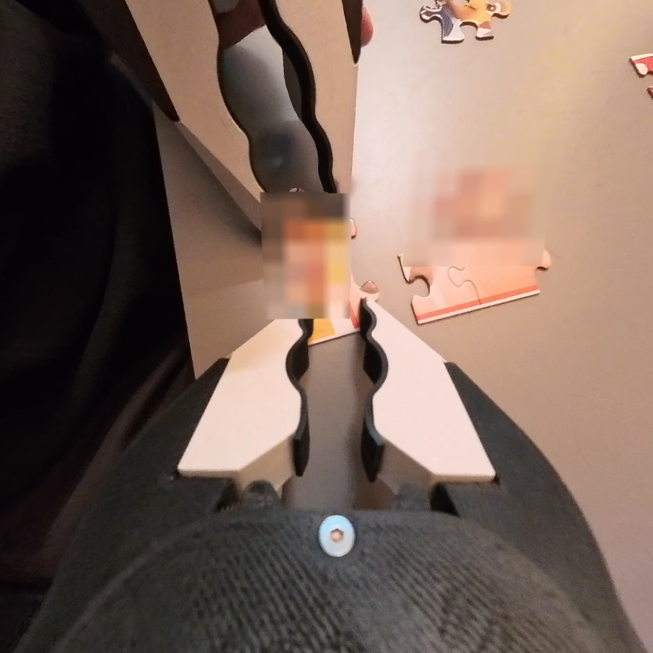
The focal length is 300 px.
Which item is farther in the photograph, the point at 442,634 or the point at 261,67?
the point at 261,67

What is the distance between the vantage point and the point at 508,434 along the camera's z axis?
69mm

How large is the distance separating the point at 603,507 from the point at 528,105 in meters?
0.22

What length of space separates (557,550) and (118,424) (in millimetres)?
244

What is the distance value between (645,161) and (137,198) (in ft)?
0.99

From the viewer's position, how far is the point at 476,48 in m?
0.18

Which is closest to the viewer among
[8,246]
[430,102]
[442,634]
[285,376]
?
[442,634]

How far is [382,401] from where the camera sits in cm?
7.9

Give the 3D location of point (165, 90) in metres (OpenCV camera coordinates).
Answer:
(-0.056, -0.083, 0.110)

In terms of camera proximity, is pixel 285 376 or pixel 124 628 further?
pixel 285 376

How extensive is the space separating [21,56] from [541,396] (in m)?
0.30

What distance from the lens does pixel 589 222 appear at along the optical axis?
0.519 feet

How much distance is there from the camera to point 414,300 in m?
0.15

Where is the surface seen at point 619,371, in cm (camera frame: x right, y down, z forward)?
(14.5, 2.2, 14.2)

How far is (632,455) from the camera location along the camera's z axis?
5.30 inches

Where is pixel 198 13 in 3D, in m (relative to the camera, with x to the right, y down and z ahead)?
(-0.042, -0.103, 0.102)

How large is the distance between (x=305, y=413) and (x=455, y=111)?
197 mm

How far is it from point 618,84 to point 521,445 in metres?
0.24

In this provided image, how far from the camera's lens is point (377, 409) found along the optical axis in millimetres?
77

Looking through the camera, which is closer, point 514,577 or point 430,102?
point 514,577

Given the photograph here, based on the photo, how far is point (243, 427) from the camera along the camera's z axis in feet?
0.24

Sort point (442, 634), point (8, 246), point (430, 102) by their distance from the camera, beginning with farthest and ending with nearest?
point (430, 102), point (8, 246), point (442, 634)

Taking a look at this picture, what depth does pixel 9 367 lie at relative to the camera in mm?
153
